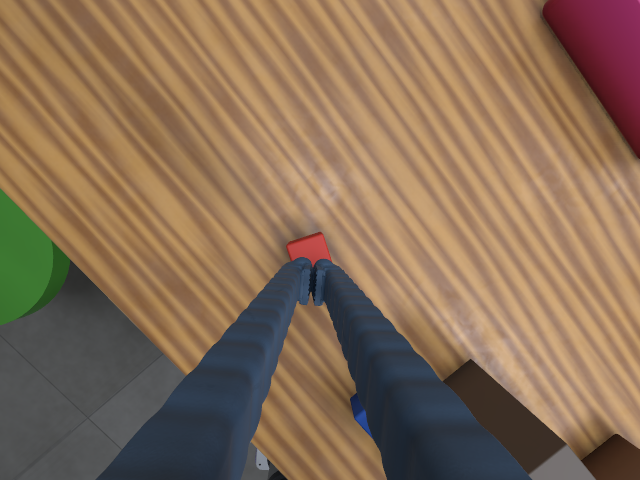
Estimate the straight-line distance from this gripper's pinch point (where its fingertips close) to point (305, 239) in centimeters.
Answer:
10.6

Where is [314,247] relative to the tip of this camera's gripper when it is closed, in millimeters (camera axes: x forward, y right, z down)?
(95, 1, -34)

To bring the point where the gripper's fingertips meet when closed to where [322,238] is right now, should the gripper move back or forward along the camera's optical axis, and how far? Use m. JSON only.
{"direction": "forward", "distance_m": 0.095}

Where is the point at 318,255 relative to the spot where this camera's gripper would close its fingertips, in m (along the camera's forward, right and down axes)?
(0.097, 0.007, -0.022)

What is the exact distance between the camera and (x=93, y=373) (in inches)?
48.54

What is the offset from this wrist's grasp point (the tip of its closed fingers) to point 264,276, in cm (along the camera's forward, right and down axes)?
(14.7, -8.6, 1.7)

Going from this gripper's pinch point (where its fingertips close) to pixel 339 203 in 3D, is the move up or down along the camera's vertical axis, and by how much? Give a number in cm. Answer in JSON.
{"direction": "up", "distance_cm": 10.7}

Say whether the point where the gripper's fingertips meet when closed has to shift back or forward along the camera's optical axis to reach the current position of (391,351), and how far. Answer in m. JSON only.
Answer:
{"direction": "back", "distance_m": 0.187}

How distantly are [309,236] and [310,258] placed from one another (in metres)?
0.036

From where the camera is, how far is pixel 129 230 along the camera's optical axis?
430 millimetres

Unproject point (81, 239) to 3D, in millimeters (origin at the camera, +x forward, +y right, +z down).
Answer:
(428, -391, -1)

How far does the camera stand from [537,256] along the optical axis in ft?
1.519

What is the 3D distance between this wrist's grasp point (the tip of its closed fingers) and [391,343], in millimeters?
185

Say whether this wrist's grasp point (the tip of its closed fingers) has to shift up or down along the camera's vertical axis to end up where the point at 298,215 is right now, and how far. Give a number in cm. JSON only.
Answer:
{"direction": "up", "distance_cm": 8.7}

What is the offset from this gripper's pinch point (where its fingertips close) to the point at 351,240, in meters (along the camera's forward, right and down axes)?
(0.147, 0.063, -0.045)

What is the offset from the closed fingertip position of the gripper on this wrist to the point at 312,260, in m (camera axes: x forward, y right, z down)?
(0.097, -0.002, -0.015)

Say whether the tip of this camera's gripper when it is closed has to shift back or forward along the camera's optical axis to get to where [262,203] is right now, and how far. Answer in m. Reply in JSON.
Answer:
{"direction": "forward", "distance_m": 0.135}

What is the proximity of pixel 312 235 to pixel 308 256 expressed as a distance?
0.035 metres

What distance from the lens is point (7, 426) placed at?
4.067ft

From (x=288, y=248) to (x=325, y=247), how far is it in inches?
2.20
